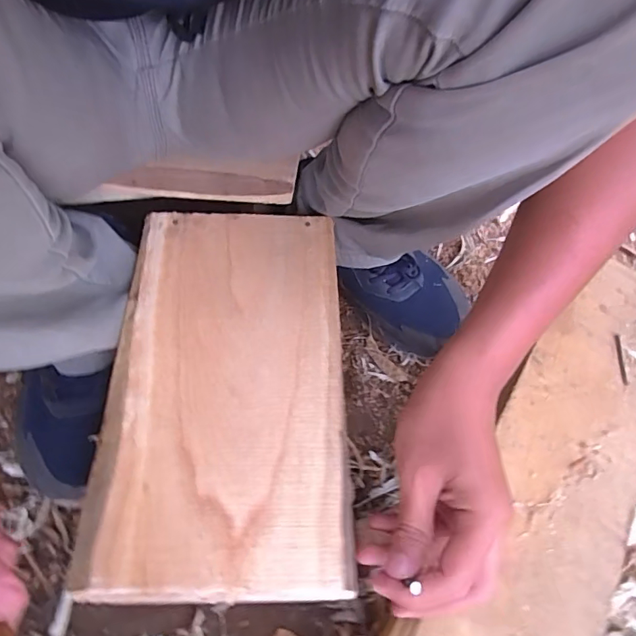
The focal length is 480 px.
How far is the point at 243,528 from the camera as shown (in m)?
0.309

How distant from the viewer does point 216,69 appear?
1.090 feet

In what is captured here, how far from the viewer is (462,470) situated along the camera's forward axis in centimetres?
27.0

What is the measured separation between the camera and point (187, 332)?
0.388 meters

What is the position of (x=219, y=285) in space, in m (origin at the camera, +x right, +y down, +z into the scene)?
(-0.085, -0.028, 0.416)

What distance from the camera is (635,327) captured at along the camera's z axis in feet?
1.527

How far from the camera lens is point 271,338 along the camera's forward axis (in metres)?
0.389

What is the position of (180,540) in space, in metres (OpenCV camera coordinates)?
(-0.086, 0.140, 0.302)

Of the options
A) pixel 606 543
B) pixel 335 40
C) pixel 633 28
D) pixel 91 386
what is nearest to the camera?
pixel 633 28

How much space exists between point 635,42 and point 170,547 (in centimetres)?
33.9

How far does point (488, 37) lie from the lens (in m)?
0.178

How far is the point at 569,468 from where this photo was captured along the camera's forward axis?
38.0cm

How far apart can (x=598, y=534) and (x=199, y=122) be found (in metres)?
0.441

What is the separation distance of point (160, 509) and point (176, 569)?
39mm

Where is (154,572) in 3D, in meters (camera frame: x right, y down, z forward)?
(-0.099, 0.154, 0.291)

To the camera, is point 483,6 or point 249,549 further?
point 249,549

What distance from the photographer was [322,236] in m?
0.453

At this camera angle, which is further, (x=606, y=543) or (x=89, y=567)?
(x=606, y=543)

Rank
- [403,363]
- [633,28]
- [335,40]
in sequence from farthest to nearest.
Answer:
[403,363] > [335,40] > [633,28]

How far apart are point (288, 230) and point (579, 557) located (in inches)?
13.80

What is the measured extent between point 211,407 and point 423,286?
0.276 meters

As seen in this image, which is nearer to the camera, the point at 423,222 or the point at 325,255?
the point at 423,222

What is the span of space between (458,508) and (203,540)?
6.23 inches
